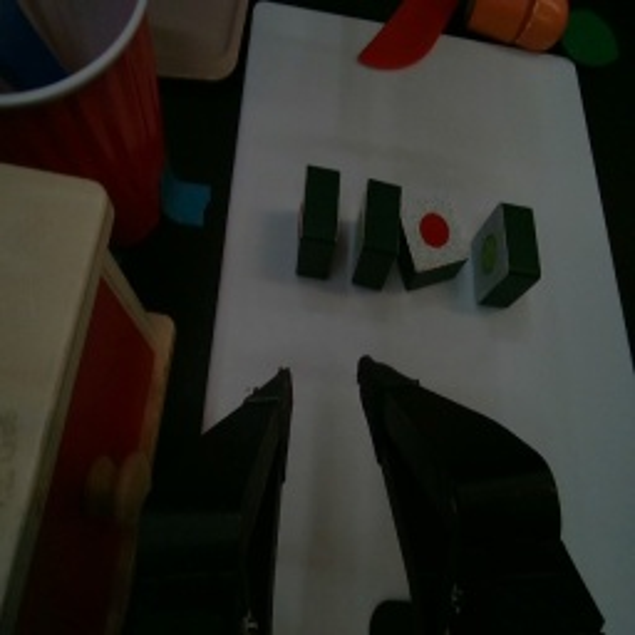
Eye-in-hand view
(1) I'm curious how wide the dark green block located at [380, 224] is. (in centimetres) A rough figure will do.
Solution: About 2 cm.
